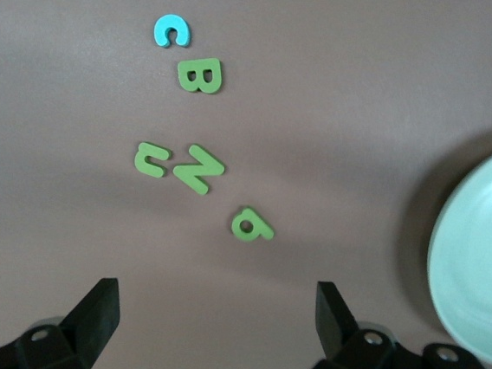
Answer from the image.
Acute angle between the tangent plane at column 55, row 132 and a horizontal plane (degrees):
0
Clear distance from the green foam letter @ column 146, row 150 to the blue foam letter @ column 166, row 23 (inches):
2.8
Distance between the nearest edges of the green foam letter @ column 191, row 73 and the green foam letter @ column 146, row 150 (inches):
1.8
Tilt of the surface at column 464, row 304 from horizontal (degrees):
22
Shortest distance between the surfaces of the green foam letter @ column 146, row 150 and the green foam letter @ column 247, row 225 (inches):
2.6
